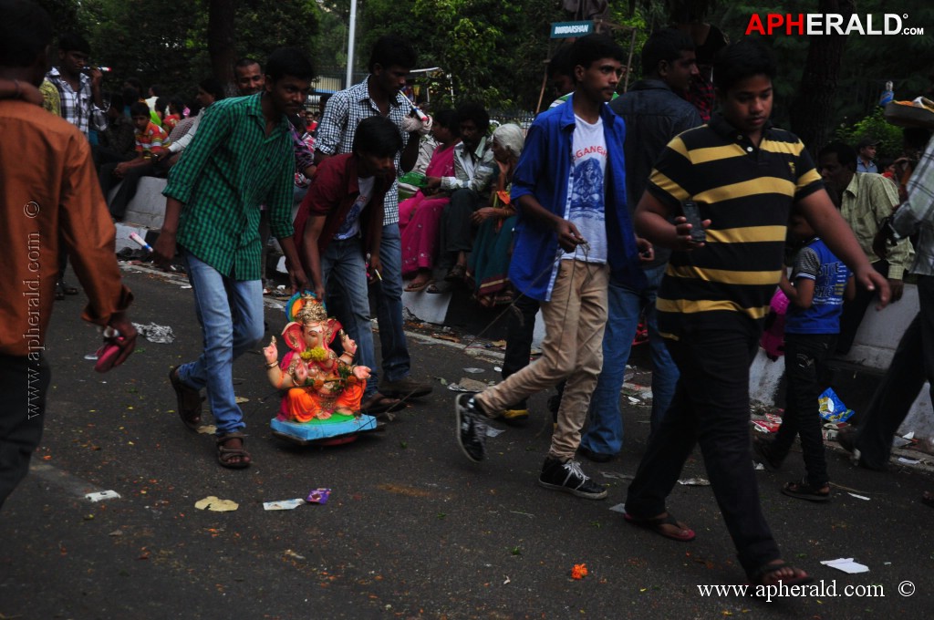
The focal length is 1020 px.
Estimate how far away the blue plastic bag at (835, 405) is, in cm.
711.7
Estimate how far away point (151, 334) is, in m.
7.938
